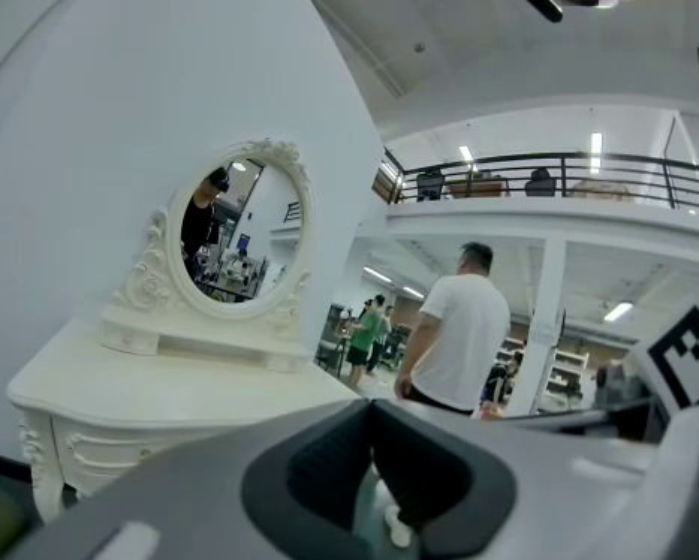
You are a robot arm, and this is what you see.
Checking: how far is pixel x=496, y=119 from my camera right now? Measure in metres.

Approximately 3.037 m.

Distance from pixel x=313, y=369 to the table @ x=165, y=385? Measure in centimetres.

Around 62.0 cm.

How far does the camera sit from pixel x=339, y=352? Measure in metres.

The depth is 3.261 m.

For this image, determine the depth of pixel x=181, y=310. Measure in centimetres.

64.4 cm, roughly.

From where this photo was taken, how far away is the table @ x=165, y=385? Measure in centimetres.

Its depth is about 42.3 cm.

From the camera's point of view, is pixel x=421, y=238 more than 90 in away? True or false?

true

